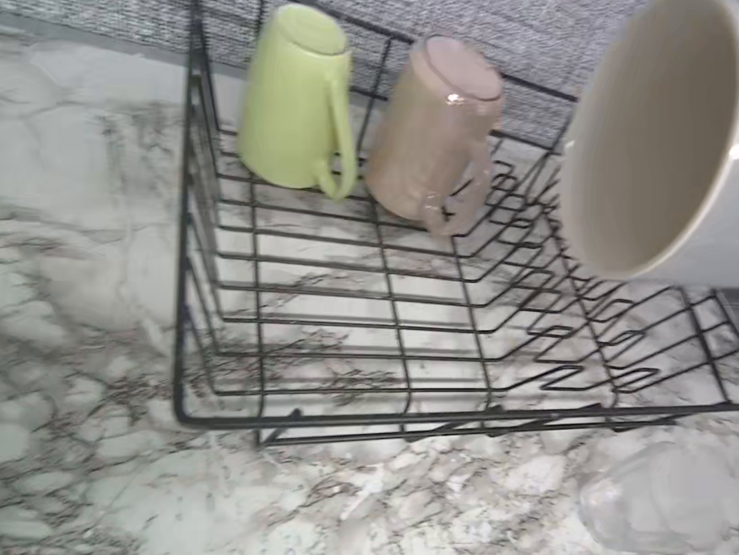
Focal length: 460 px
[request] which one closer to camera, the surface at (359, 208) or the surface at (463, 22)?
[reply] Comparing the surface at (359, 208) and the surface at (463, 22), the smaller distance from the camera belongs to the surface at (359, 208).
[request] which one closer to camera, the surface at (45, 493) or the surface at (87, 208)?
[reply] Comparing the surface at (45, 493) and the surface at (87, 208), the smaller distance from the camera belongs to the surface at (45, 493).
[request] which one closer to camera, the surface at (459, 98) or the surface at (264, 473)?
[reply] Comparing the surface at (459, 98) and the surface at (264, 473), the smaller distance from the camera belongs to the surface at (264, 473).
